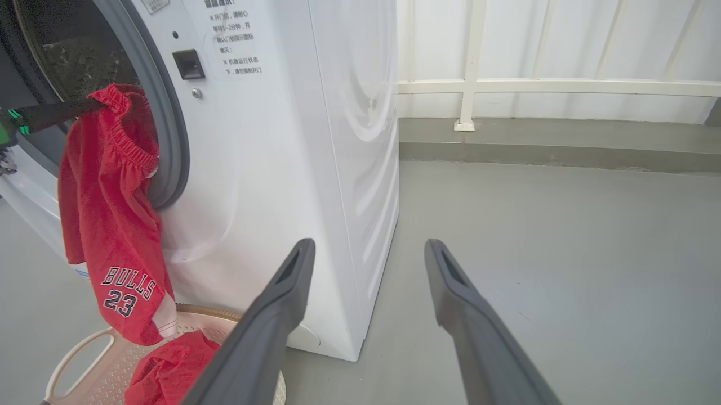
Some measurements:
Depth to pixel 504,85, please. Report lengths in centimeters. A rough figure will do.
84 cm.

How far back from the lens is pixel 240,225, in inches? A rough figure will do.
11 in.

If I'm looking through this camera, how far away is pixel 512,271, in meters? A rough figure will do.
0.56 m.

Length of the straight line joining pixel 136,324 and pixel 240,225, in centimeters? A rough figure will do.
18 cm.

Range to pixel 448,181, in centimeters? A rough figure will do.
86 cm.

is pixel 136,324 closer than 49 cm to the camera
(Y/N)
Y.

